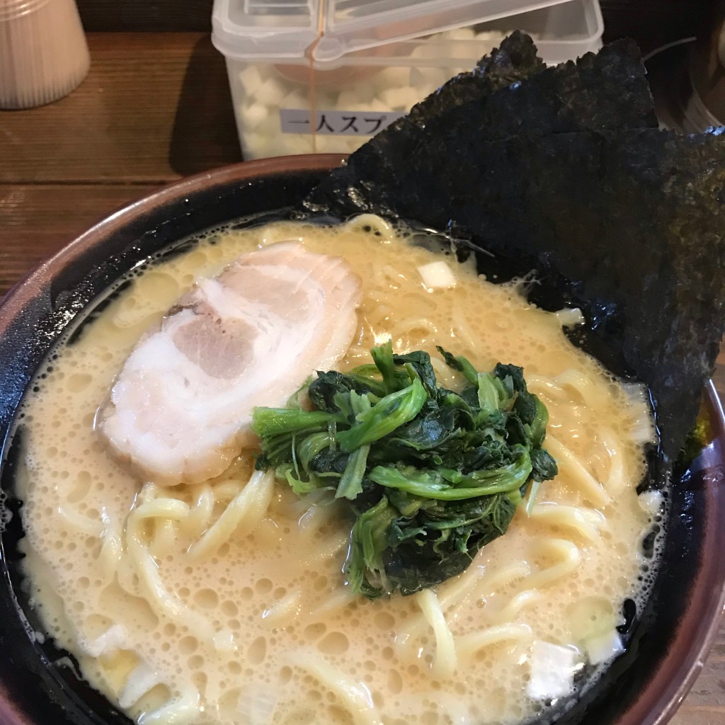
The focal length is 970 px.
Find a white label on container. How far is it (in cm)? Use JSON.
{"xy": [335, 121], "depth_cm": 34.1}
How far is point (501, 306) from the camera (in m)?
0.32
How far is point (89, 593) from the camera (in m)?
0.26
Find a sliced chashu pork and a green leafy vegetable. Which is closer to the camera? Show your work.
Sliced chashu pork: at (228, 360), depth ≈ 29.2 cm
Green leafy vegetable: at (413, 461), depth ≈ 25.2 cm
Comparison: 25.2 < 29.2
Closer: green leafy vegetable
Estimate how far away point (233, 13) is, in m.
0.32
